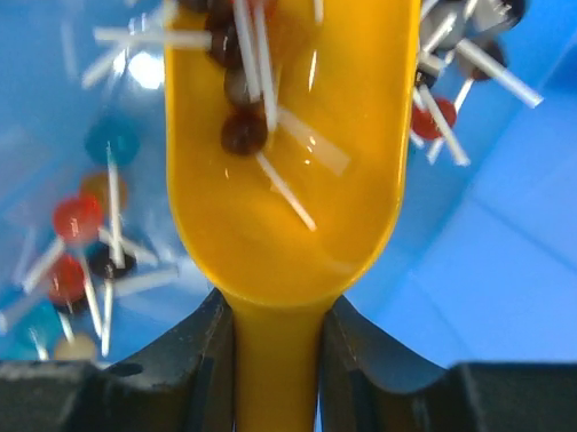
The surface at x=250, y=198 is at a depth of 12.8 cm.
The surface at x=219, y=12 and the surface at x=250, y=198 sit about 5.2 cm from each other.
From the camera's viewpoint, the closer of the surface at x=171, y=197 and the surface at x=345, y=352 is the surface at x=345, y=352.
A straight line from the surface at x=171, y=197 to the surface at x=379, y=342 would be 6.3 cm long.
